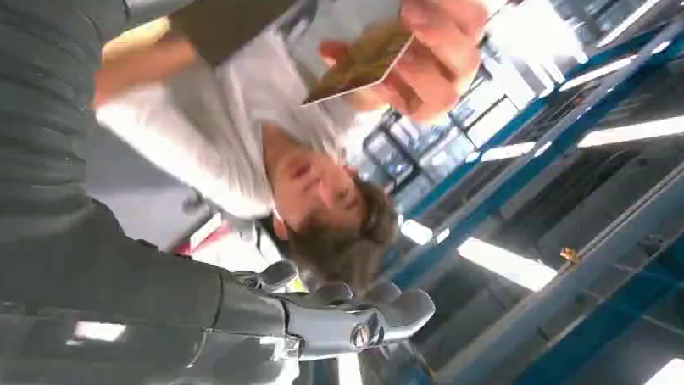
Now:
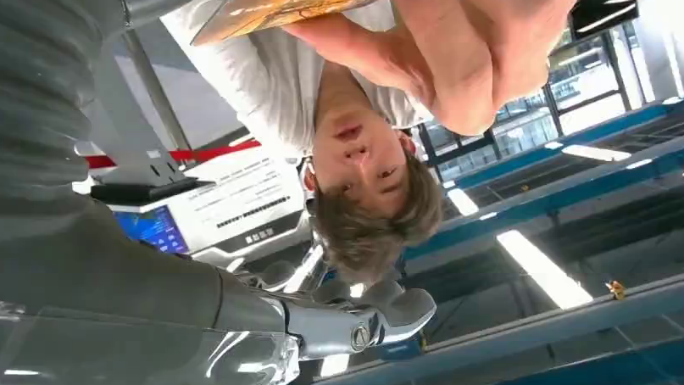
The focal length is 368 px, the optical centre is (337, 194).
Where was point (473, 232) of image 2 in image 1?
[436, 255]
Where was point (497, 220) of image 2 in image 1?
[452, 236]
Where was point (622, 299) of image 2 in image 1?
[578, 262]
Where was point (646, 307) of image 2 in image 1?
[599, 262]
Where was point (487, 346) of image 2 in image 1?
[488, 352]
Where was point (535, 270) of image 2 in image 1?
[501, 267]
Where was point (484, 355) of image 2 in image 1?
[489, 363]
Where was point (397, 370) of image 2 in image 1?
out of view
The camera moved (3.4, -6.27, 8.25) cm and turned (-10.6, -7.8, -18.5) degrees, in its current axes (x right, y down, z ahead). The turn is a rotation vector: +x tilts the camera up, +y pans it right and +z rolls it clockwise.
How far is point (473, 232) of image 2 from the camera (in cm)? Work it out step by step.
In image 1: (436, 255)
Lens distortion: small
With the camera's turn undone = (436, 255) rotated by (10.6, 7.8, 18.5) degrees = (474, 226)
Disparity in y = 226 − 232 = -6 px, too small to triangulate
Depth ≈ 386.2 cm
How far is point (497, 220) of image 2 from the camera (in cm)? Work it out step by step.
In image 1: (452, 236)
Lens distortion: small
With the camera's turn undone = (452, 236) rotated by (10.6, 7.8, 18.5) degrees = (498, 213)
Disparity in y = 213 − 220 = -7 px, too small to triangulate
Depth ≈ 377.3 cm
